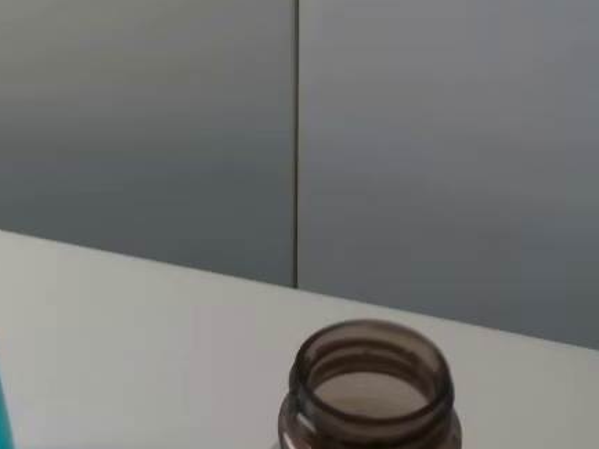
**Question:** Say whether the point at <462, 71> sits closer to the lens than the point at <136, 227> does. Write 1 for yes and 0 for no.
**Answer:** 1

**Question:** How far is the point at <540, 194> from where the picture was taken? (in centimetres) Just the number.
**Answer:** 60.3

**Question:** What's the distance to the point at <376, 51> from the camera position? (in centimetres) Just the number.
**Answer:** 58.8

